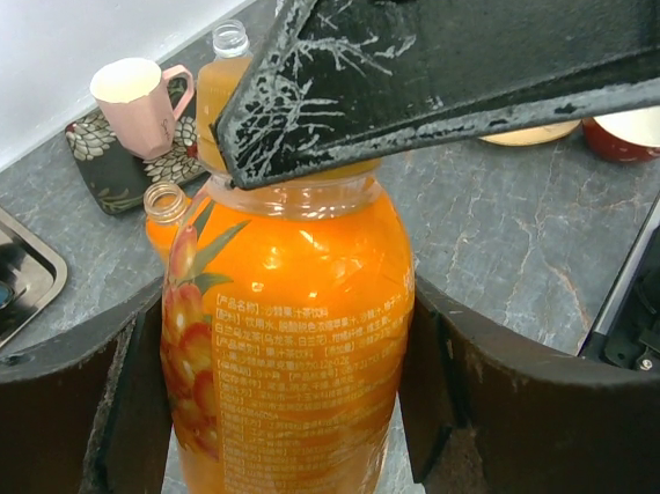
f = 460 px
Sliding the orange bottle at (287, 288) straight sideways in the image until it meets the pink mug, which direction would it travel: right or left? left
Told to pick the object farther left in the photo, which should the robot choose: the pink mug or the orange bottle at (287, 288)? the pink mug
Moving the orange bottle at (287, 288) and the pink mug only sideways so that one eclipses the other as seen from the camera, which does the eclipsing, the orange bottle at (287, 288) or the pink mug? the orange bottle
